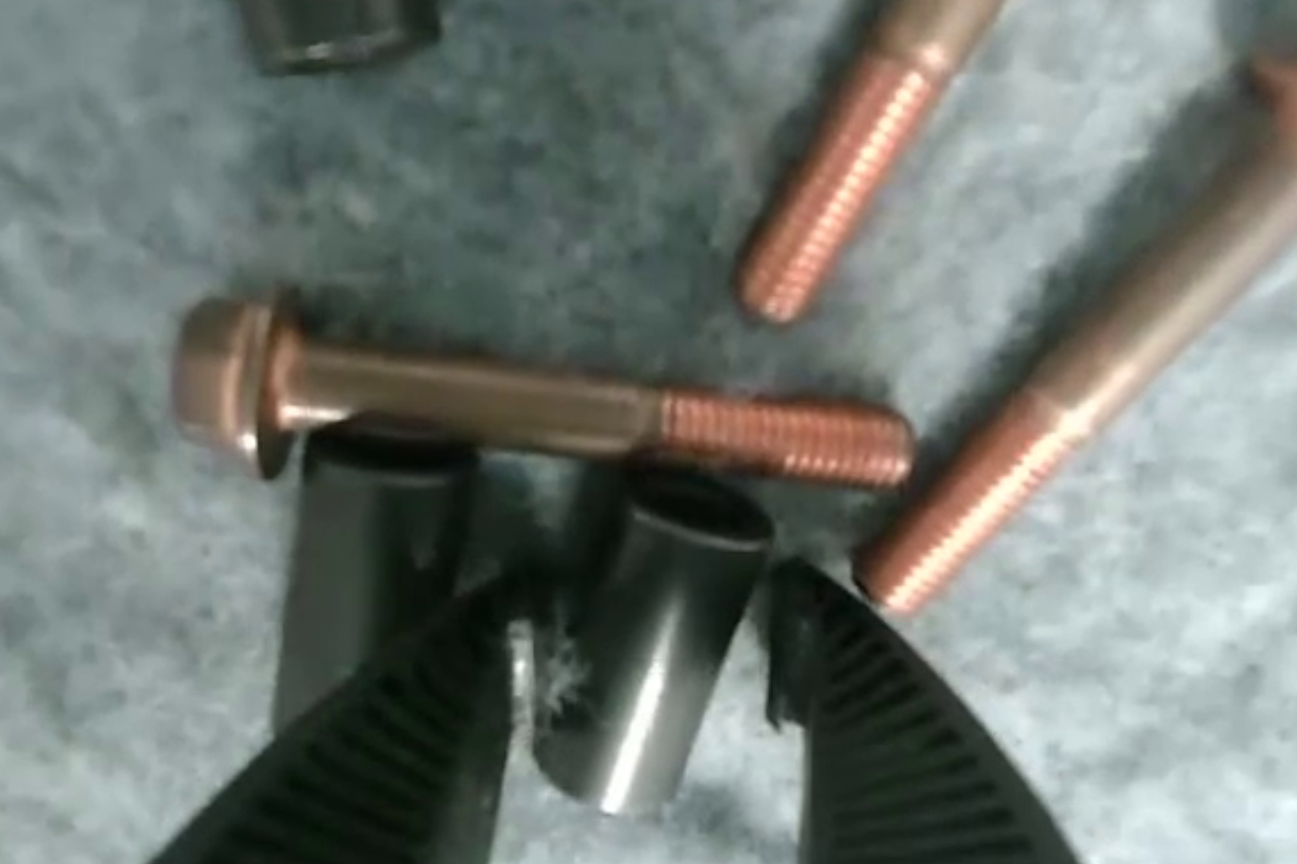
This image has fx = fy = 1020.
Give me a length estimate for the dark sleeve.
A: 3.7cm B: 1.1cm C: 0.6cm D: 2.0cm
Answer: A: 3.7cm
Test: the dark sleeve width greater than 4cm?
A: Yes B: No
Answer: B: No
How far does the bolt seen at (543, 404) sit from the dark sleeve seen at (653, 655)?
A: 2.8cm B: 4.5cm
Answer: A: 2.8cm
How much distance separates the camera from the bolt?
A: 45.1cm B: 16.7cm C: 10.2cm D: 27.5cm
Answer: C: 10.2cm
